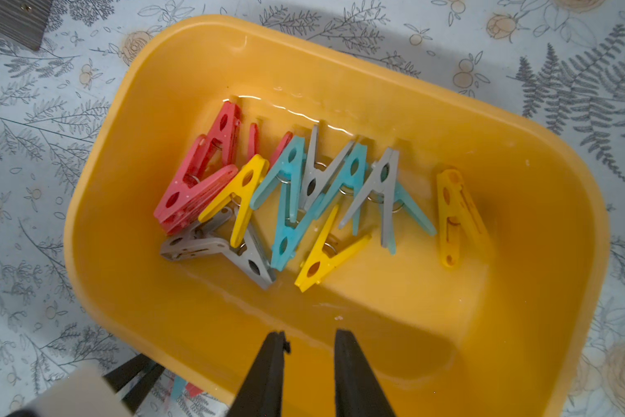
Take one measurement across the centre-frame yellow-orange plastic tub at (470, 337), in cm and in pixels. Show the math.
Physical span ≈ 24.8 cm
Edges: (87, 162), (585, 335)
Span in the image = √((585 - 87)² + (335 - 162)²) = 527 px
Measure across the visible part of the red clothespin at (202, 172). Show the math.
Physical span ≈ 8.0 cm
Edges: (161, 225), (237, 129)
Span in the image = √((237 - 161)² + (225 - 129)²) = 122 px
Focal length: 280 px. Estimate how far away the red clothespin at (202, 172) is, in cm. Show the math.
Distance = focal length × physical span / span in the image = 280 × 8.0 / 122 = 18.4 cm
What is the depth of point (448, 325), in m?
0.18
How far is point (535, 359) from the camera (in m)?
0.13
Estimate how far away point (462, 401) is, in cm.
15.4
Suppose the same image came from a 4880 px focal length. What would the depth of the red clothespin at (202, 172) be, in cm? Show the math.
Distance = focal length × physical span / span in the image = 4880 × 8.0 / 122 = 320.0 cm
